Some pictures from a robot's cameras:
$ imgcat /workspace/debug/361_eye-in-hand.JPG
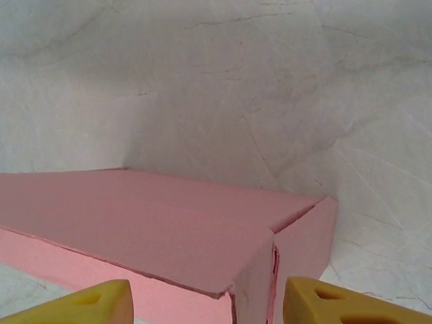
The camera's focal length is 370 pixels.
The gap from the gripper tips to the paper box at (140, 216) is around 2.1 inches.
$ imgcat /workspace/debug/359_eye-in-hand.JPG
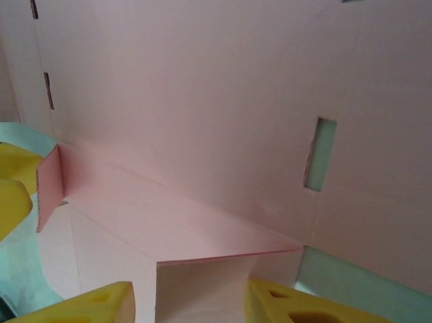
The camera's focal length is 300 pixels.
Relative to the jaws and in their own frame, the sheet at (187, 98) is 0.0 inches to the left, 2.1 inches up and 1.6 inches forward.
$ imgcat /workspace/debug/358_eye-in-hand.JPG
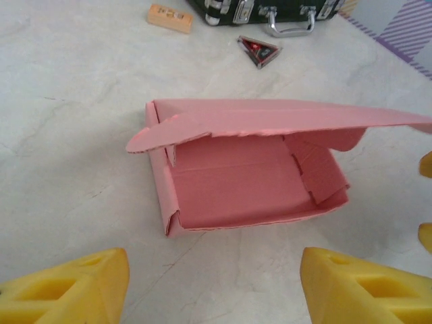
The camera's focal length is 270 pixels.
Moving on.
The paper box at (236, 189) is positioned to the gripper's right.
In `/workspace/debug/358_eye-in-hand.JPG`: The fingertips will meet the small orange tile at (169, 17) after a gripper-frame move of 2.3 inches to the left, 3.7 inches up and 13.5 inches forward.
